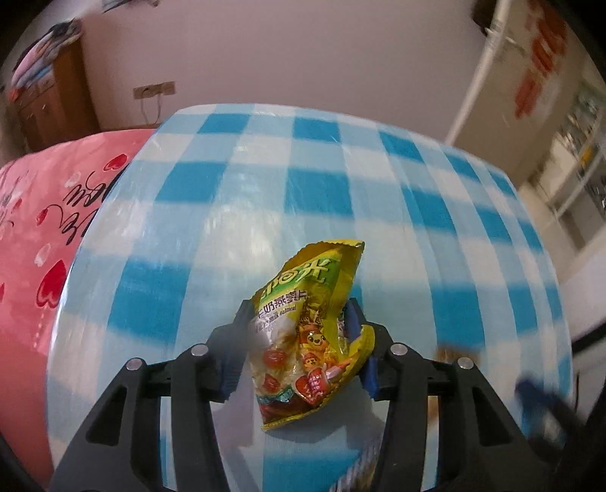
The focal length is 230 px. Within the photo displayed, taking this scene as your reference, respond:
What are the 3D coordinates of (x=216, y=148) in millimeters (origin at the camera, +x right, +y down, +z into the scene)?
(-86, -103, 215)

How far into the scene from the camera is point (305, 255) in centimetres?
11.9

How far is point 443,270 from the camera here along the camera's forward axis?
0.166 m

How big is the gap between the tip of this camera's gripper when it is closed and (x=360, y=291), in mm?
45

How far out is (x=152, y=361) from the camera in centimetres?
10.7

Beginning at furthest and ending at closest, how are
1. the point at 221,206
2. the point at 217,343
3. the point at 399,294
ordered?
the point at 221,206 > the point at 399,294 > the point at 217,343

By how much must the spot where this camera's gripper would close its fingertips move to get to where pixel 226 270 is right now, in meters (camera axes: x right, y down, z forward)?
(-0.047, -0.020, 0.015)

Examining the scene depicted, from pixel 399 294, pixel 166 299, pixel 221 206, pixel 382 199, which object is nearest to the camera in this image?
pixel 166 299

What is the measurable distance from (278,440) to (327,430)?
2.8 cm

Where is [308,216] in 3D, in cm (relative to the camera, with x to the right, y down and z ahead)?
(0.7, -2.4, 17.8)

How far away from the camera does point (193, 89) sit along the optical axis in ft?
3.420

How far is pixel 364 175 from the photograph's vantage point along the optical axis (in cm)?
21.6

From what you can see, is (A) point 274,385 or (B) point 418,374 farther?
(A) point 274,385

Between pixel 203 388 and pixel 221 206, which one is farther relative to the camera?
pixel 221 206

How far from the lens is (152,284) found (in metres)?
0.132

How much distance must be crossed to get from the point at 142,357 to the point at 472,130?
121.5cm

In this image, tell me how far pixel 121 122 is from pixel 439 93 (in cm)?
212.4

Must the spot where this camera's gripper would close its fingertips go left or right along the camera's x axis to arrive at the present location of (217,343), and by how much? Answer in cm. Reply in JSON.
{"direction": "left", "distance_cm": 3.1}

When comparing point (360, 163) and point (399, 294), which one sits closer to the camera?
point (399, 294)

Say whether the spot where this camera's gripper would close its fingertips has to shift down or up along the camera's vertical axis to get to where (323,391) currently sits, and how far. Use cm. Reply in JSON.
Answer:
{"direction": "down", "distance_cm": 2.2}

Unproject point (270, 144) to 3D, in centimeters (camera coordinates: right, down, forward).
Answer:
(-3.0, -10.9, 22.7)

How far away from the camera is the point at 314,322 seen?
0.099 m

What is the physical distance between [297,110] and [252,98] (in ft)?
3.611

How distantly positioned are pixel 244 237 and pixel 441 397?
0.150 m

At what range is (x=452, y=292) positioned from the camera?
0.156 metres

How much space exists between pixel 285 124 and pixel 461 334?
0.931 feet

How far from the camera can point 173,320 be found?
123 millimetres
